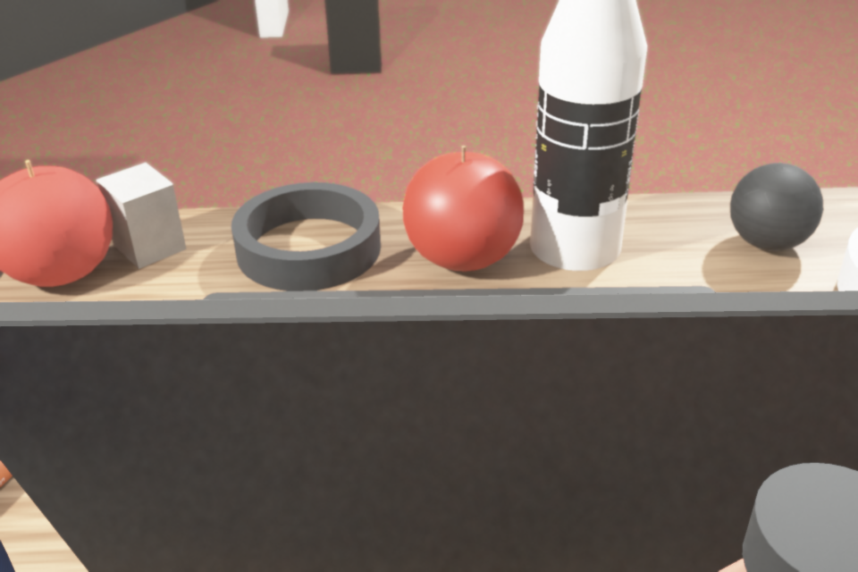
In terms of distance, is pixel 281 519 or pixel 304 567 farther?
pixel 304 567

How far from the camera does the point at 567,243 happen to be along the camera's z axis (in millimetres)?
575

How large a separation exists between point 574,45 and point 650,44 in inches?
96.55

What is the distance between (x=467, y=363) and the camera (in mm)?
252

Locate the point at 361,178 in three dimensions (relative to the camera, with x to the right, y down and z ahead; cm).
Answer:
(-15.9, -25.4, 215.6)

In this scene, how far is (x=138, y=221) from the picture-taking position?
57.9 cm

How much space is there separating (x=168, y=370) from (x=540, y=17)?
9.622ft

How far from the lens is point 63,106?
250.6cm

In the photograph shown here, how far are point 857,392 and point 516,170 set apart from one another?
1.936 m

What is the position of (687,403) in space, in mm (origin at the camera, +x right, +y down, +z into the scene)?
(76, 35, 269)

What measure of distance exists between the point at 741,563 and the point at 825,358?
84mm

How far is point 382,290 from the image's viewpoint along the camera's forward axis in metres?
0.550

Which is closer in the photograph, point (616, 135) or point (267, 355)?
point (267, 355)

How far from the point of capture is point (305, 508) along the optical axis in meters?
0.323

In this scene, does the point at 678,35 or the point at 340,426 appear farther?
the point at 678,35

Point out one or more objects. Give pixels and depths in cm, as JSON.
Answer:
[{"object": "block", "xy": [143, 214], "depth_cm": 57.9}, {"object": "laptop", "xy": [422, 424], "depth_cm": 27.8}]

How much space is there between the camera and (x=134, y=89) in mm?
2591

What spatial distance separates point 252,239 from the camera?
1.892ft
